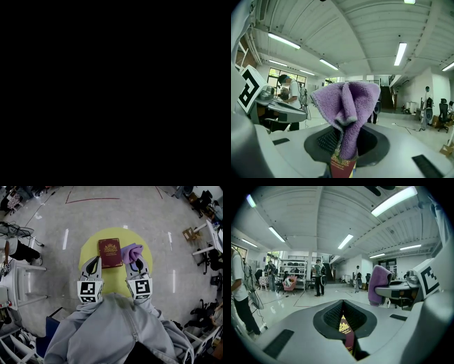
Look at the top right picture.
line length the cloth at pixel (346, 108) to point (365, 53)	3.13 m.
line length point (371, 62) to point (299, 50)	3.82 m.
line length point (396, 74) to point (380, 120)	3.11 m.
line length point (354, 100) to point (356, 46)	2.76 m.
far object point (354, 100) vs point (380, 120)	Point (380, 120).
the cloth at pixel (346, 108) depth	0.08 m.
farther from lens, point (365, 53) or point (356, 46)	Point (365, 53).
closer to camera (point (371, 62) vs point (299, 50))	Point (299, 50).
